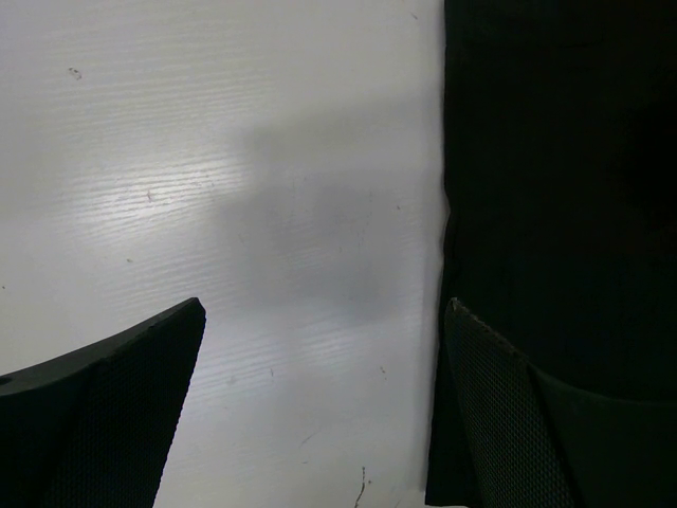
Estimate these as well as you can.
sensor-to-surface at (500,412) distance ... 3.8in
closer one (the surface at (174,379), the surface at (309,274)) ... The surface at (174,379)
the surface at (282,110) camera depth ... 10.5in
